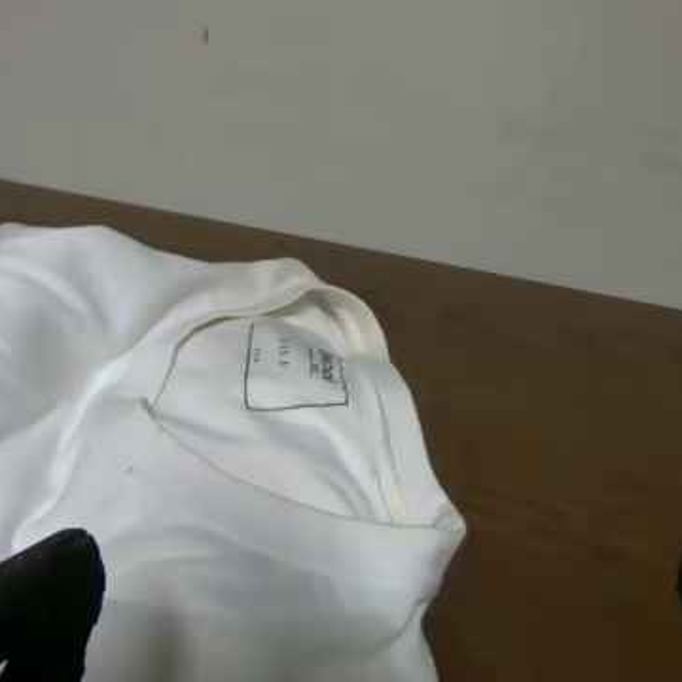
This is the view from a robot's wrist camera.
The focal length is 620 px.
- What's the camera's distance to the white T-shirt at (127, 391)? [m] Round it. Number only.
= 0.24
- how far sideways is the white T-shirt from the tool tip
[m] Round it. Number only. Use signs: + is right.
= -0.10
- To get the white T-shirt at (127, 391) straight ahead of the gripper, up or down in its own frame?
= down
